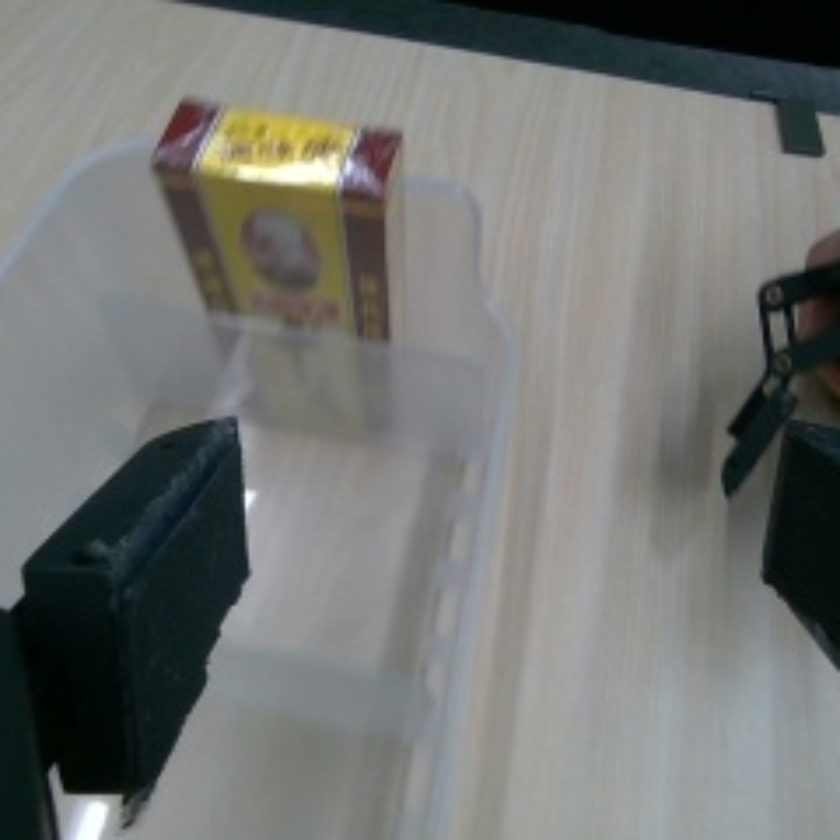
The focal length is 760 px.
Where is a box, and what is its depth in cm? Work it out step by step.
Pixel: (278, 183)
Endpoints: (169, 201), (397, 237)
Apparent span = √((397 - 169)² + (237 - 201)²) = 231 px
True span ≈ 6.0 cm
Depth = focal length · true span / apparent span = 760 · 6.0 / 231 = 19.7 cm
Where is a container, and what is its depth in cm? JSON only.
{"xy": [92, 358], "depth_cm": 25.3}
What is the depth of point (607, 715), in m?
0.241
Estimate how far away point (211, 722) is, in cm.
23.3
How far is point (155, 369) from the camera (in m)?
0.271
